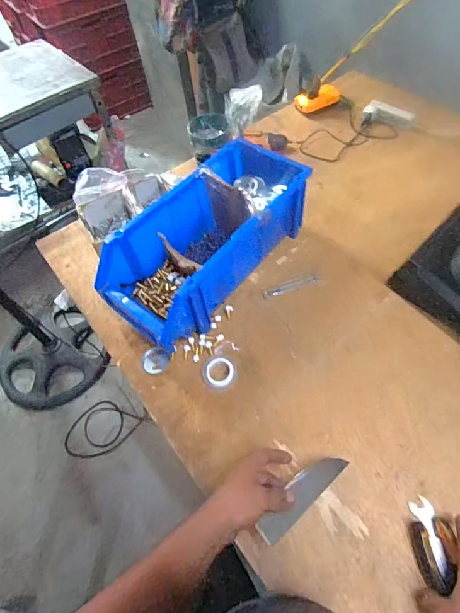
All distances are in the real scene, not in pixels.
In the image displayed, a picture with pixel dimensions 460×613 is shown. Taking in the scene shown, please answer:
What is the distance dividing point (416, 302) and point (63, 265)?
0.778 m

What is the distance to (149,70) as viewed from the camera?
2.044 m

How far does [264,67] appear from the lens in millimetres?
1414

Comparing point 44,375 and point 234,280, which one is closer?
point 234,280

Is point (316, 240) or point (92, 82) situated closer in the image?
point (316, 240)

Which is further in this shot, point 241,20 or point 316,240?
point 241,20

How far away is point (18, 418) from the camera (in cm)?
157.2

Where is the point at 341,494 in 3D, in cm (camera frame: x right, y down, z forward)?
(17.3, 28.6, 57.9)

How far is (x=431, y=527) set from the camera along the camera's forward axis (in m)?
0.541

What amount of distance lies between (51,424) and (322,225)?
139.0 cm

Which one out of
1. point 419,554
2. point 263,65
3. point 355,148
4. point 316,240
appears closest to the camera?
point 419,554

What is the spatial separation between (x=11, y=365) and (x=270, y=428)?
144.7cm

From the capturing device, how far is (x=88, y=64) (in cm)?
226.4

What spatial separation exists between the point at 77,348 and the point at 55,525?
638mm

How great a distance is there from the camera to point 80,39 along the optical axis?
2.139 m

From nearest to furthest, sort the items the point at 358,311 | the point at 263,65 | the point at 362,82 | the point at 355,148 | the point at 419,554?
the point at 419,554
the point at 358,311
the point at 355,148
the point at 362,82
the point at 263,65

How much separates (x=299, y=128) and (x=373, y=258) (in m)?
0.523

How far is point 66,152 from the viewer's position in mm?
1801

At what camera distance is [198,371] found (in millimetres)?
695

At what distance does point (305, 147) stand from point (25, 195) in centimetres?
161.4

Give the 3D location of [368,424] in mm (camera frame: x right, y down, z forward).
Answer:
(236, 197, 625)

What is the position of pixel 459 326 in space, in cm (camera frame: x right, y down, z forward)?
(42.6, 3.4, 66.2)

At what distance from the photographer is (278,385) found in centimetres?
67.6
